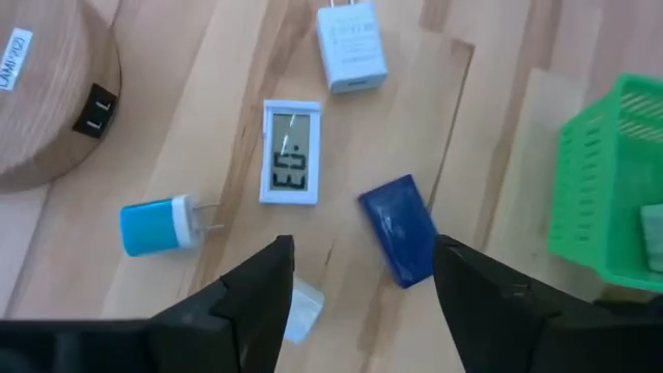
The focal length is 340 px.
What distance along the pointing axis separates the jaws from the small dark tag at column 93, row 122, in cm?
9.3 cm
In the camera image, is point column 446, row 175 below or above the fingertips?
above
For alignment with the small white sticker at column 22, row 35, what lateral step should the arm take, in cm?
left by 17.2 cm
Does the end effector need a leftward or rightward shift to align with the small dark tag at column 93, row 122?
left
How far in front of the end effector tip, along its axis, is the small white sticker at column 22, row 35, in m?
0.092 m
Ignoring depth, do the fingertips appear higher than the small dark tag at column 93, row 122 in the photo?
no
